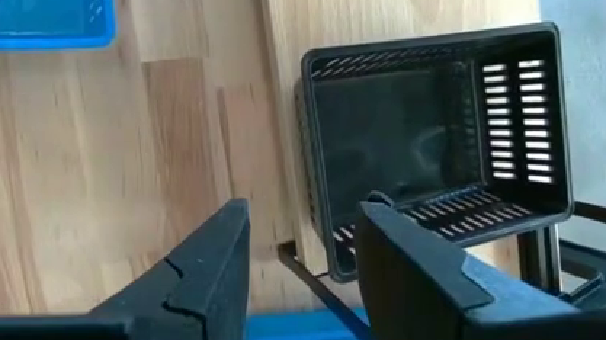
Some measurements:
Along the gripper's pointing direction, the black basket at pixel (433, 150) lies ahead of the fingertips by 0.214 meters.
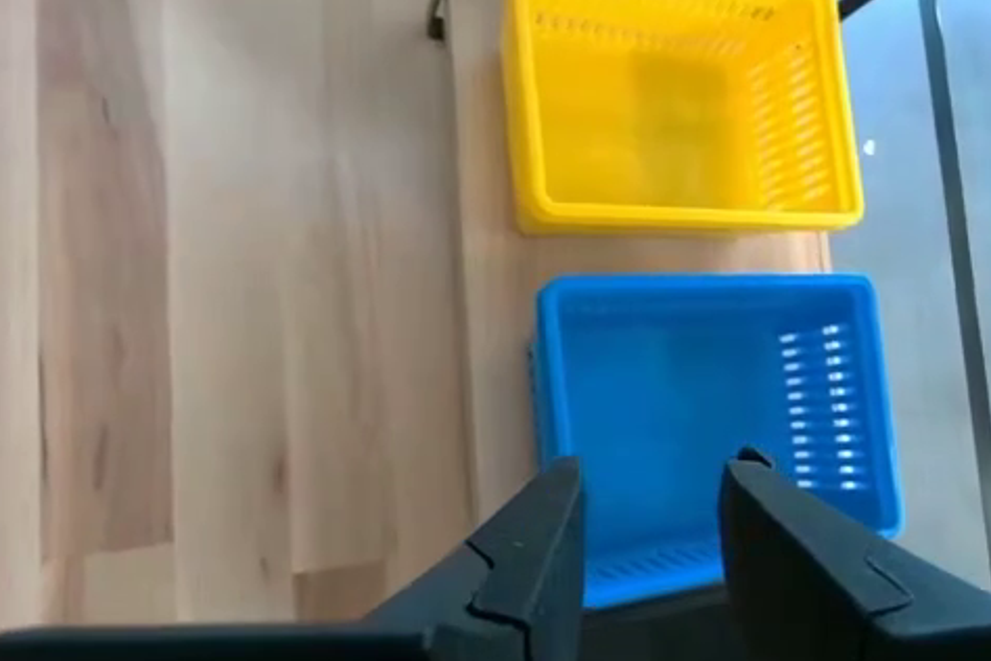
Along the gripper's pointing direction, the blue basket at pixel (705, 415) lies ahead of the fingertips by 0.227 meters.
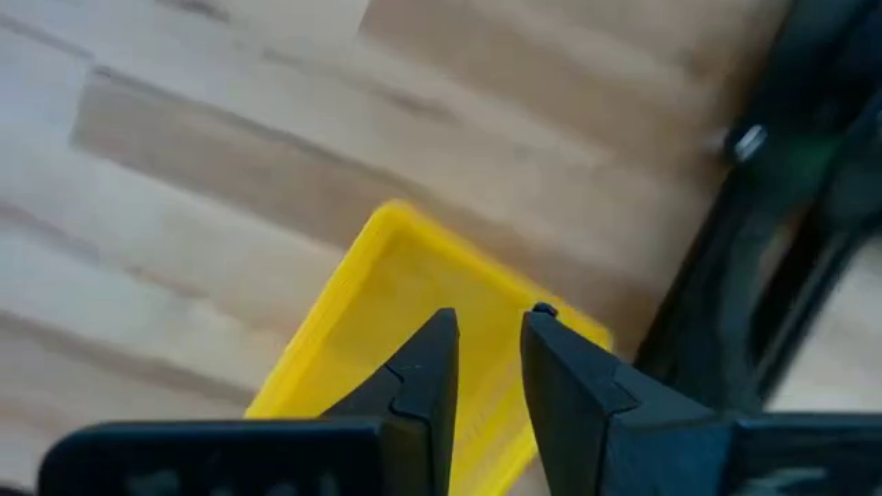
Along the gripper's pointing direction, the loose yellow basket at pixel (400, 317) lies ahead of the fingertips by 0.121 meters.
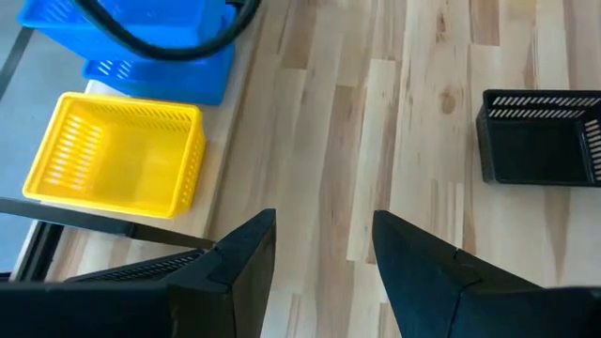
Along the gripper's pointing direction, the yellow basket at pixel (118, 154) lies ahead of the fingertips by 0.258 meters.
